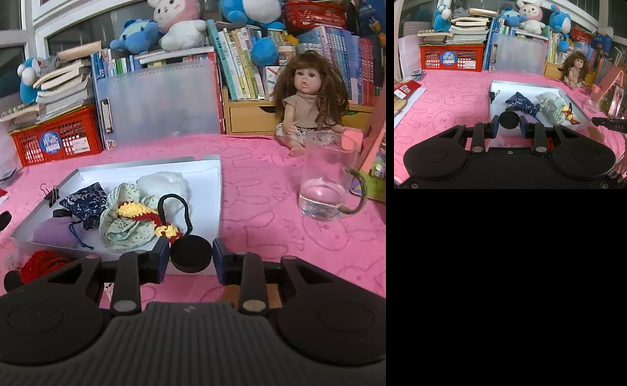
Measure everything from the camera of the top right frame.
Measured from the camera, the black binder clip at (493, 95) is 31 cm away.
The scene depth at the spot at (581, 73) is 59 cm.
Of the round black disc at (509, 119) and the dark blue patterned pouch at (522, 103), the lower depth value goes to the round black disc.
The distance between the lens and the red crate at (452, 57) is 50 cm.
The camera's distance to the pink rabbit-print worktop at (452, 90) comes out to 35 cm.
Depth comparison of the spot at (511, 78) and the spot at (521, 143): the farther is the spot at (511, 78).
Between the spot at (497, 3) and the spot at (530, 127), the one closer to the camera is the spot at (530, 127).
The estimated depth of the spot at (506, 40) from the camera is 52 cm.
